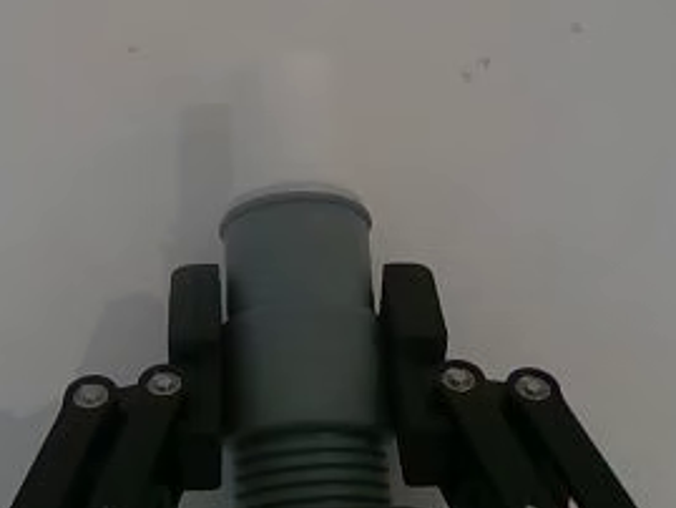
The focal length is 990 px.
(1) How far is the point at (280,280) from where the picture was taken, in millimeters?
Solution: 164 millimeters.
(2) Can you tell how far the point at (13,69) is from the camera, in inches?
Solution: 7.8 inches.
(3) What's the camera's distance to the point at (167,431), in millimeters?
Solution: 145 millimeters.
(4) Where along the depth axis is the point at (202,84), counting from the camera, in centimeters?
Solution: 20.5 centimeters.
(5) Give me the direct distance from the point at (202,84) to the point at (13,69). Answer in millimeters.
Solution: 39 millimeters.
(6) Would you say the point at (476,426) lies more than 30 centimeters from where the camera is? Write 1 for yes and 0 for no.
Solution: 0
